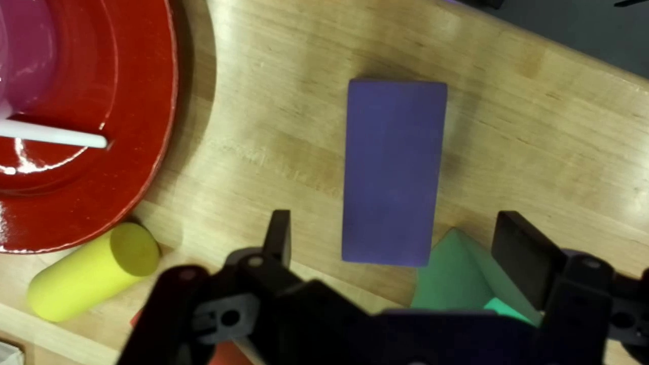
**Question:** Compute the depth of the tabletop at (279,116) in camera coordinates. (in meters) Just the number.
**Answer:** 0.221

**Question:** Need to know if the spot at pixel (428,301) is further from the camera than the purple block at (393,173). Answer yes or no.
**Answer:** yes

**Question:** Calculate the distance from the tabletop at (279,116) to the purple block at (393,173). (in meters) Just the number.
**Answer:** 0.100

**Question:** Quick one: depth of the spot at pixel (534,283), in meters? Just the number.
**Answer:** 0.130

